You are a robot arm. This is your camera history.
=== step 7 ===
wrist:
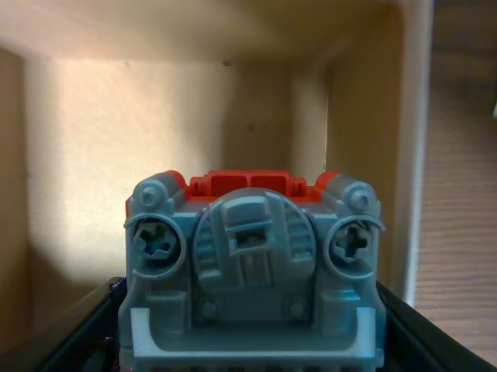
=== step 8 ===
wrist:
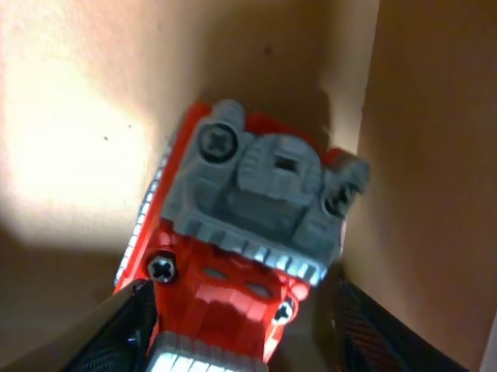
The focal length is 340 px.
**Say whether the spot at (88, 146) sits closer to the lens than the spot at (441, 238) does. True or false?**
False

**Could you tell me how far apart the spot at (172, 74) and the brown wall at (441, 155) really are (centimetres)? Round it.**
11 cm

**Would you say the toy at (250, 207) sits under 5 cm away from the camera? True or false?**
False

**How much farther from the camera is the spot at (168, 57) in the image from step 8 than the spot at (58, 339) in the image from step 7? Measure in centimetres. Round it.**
8 cm

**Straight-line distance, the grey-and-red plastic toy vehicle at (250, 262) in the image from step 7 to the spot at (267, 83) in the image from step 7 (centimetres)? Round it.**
15 cm

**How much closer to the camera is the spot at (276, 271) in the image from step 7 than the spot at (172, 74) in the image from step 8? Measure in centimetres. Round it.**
7 cm

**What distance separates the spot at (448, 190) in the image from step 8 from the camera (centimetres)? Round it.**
10 cm

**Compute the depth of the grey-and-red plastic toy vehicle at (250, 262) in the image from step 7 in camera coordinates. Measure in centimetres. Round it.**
7 cm

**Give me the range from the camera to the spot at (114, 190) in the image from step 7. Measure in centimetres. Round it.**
20 cm

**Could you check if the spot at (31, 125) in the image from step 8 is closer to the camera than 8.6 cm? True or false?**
False

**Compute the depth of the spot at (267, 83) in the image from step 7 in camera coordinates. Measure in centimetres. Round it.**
20 cm

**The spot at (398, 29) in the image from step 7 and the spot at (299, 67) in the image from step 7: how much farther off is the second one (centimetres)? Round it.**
9 cm

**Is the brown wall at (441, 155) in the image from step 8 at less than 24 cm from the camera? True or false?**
True

